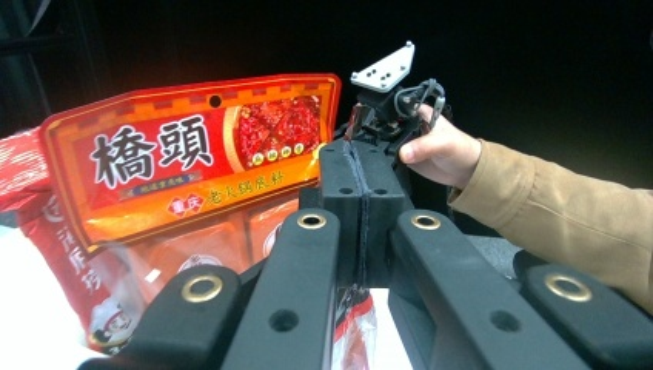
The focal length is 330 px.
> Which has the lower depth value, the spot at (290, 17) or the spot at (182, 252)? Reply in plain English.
Of the spot at (182, 252) and the spot at (290, 17), the one nearer the lens is the spot at (182, 252).
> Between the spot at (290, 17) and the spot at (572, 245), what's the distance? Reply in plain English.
The real-world distance between the spot at (290, 17) and the spot at (572, 245) is approximately 875 millimetres.
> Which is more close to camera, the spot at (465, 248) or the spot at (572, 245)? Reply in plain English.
Of the spot at (465, 248) and the spot at (572, 245), the one in front from the camera's view is the spot at (465, 248).
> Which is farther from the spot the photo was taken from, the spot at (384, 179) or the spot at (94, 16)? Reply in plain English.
Measured from the camera, the farther of the spot at (384, 179) and the spot at (94, 16) is the spot at (94, 16).
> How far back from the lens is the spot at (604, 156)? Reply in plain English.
The photo places the spot at (604, 156) at a depth of 938 millimetres.
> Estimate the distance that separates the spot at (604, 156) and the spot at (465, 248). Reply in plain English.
The distance of the spot at (604, 156) from the spot at (465, 248) is about 1162 millimetres.
